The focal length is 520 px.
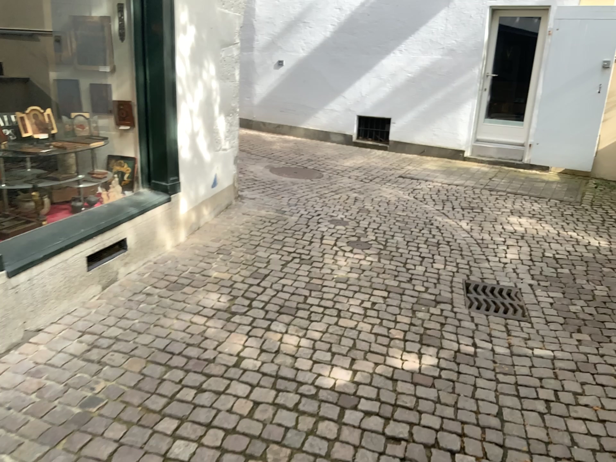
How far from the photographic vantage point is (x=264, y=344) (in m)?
2.70

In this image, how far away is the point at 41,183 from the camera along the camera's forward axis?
3.21m

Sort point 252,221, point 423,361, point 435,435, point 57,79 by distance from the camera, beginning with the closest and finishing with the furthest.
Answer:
point 435,435
point 423,361
point 57,79
point 252,221

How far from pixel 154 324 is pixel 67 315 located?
0.47m

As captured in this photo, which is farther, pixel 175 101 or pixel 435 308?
pixel 175 101

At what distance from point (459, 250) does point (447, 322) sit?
144cm

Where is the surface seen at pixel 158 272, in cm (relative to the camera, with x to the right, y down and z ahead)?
(-97, 27, 347)

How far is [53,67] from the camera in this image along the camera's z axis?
12.0ft

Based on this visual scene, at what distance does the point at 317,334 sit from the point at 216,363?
621 mm

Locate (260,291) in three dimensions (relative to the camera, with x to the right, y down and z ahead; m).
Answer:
(-0.28, 0.39, 3.34)

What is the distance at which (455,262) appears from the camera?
417cm

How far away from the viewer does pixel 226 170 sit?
5.00m

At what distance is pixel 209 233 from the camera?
14.1 feet

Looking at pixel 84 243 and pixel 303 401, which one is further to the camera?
pixel 84 243

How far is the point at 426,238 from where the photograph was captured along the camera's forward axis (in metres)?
4.71

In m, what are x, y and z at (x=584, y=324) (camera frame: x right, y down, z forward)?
(1.76, 0.59, 3.23)

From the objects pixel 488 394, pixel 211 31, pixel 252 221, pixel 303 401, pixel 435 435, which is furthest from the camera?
pixel 252 221

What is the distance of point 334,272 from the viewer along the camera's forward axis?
3766 mm

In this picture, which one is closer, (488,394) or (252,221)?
(488,394)

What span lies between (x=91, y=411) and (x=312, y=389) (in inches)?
36.8

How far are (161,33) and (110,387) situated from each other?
2398mm

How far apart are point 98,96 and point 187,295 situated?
1614mm

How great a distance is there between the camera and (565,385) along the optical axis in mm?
2551
